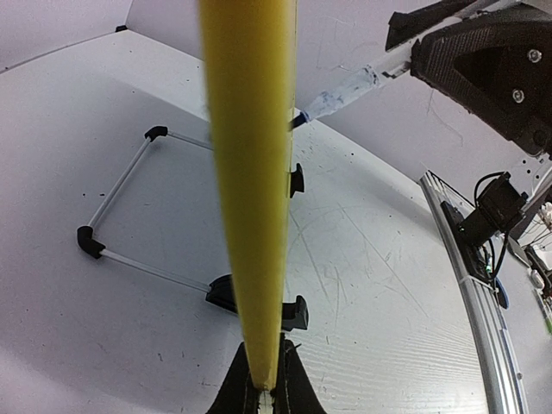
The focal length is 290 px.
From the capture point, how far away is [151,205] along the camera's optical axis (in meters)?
0.232

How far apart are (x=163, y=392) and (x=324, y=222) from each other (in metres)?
0.243

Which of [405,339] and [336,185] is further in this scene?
[336,185]

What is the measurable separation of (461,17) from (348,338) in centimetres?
23.9

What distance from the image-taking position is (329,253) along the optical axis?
296mm

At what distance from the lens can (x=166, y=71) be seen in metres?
0.421

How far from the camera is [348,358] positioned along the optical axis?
213mm

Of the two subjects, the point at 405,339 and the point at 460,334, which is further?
the point at 460,334

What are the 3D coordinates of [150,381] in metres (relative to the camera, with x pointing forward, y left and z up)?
(0.140, 0.069, -0.105)

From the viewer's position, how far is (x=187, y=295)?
0.633 ft

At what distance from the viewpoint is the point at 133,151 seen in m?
0.265

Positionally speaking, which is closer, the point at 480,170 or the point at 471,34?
the point at 471,34

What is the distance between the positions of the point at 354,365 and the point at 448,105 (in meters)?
0.544

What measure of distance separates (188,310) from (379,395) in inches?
6.72

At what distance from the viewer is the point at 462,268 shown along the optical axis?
15.92 inches

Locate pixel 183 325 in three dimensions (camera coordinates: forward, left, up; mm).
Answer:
(176, 56, -81)

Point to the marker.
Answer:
(341, 89)

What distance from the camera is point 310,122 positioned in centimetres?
52.8
